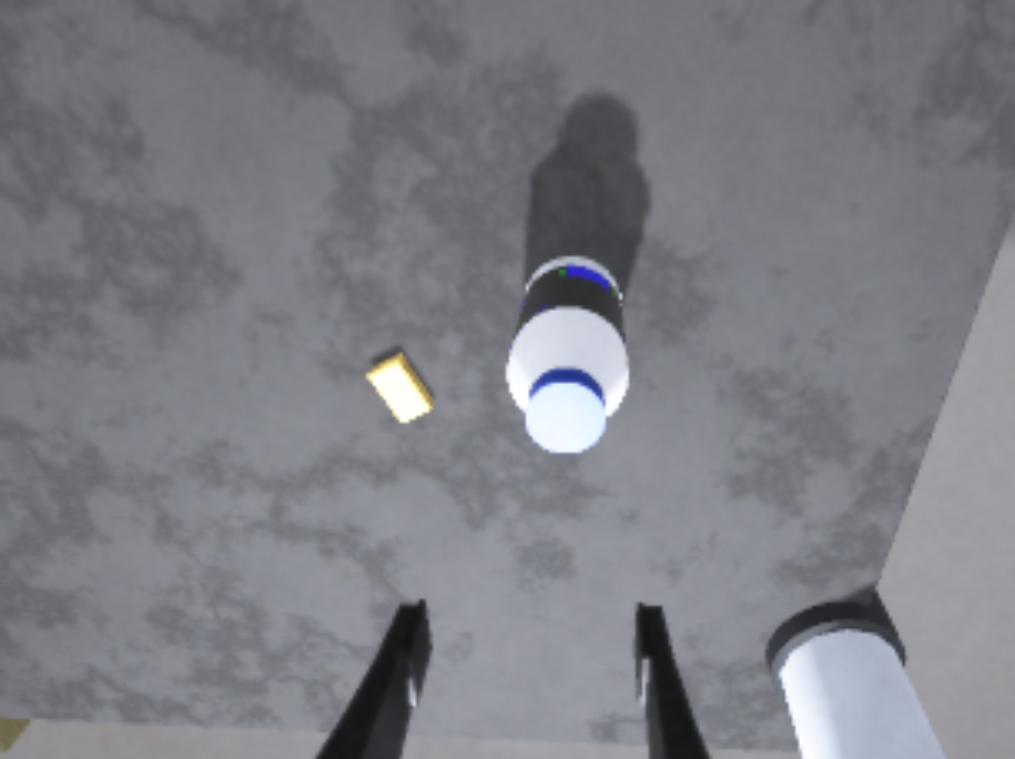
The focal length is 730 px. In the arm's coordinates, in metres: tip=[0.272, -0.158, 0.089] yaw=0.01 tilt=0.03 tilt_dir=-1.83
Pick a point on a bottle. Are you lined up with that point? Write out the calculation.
Bottle: pixel (570, 354)
Spot straight below the gripper: (558, 350)
Gap right in the image ≈ 0.005 m
Gap up in the image ≈ -0.001 m
Image right, in the arm's axes = (cos(yaw), sin(yaw)) = (cos(0.01), sin(0.01)) = (1.000, 0.010)
Image up, in the arm's axes = (-sin(yaw), cos(yaw)) = (-0.010, 1.000)
Move = gap right · image right + gap up · image up = 0.005 · (1.000, 0.010) + (-0.001) · (-0.010, 1.000) = (0.005, -0.001) m
New position = tip + move = (0.272, -0.158) + (0.005, -0.001) = (0.277, -0.159) m
Distance to move = √(0.005² + (-0.001)²) = 0.005 m
Lined up (within 0.02 m)? 0.005 < 0.02, so yes
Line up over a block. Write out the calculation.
Block: pixel (401, 387)
Spot straight below the gripper: (558, 350)
Gap right in the image ≈ -0.088 m
Gap up in the image ≈ -0.059 m
Image right, in the arm's axes = (cos(yaw), sin(yaw)) = (cos(0.01), sin(0.01)) = (1.000, 0.010)
Image up, in the arm's axes = (-sin(yaw), cos(yaw)) = (-0.010, 1.000)
Move = gap right · image right + gap up · image up = -0.088 · (1.000, 0.010) + (-0.059) · (-0.010, 1.000) = (-0.087, -0.060) m
New position = tip + move = (0.272, -0.158) + (-0.087, -0.060) = (0.185, -0.218) m
Distance to move = √((-0.087)² + (-0.060)²) = 0.106 m
Lined up before moving (within 0.02 m)? 0.106 ≥ 0.02, so no
